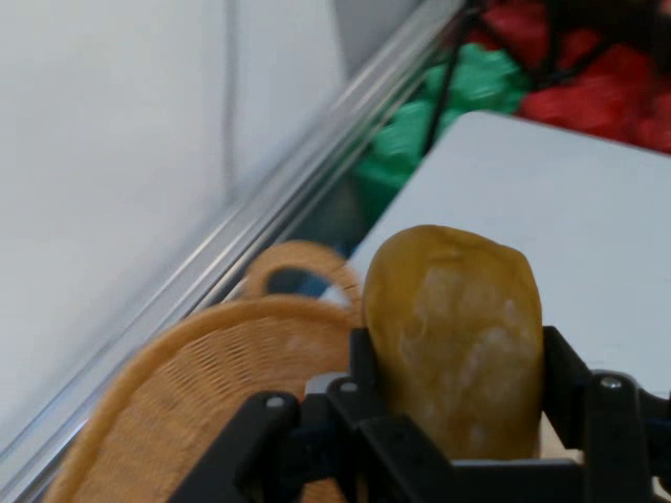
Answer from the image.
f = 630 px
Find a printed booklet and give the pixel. Printed booklet not found.
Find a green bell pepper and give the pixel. No green bell pepper in view.
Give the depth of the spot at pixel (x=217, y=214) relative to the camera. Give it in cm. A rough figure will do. 79 cm.
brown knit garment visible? No.
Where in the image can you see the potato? (x=454, y=331)
